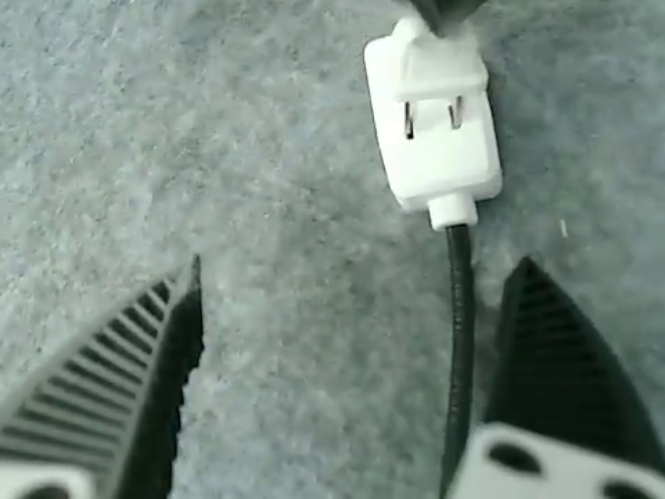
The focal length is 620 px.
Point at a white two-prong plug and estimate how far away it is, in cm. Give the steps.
Pixel: (427, 82)
Opposite edges: (377, 131), (491, 112)
Size in pixels = sqrt((491 - 377)**2 + (131 - 112)**2) = 116 px
Actual size ~ 2.8 cm
Depth = focal length * actual size / size in pixels = 620 * 2.8 / 116 = 15.0 cm
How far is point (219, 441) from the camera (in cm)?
17.3
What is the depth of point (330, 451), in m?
0.158
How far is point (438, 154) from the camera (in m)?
0.157
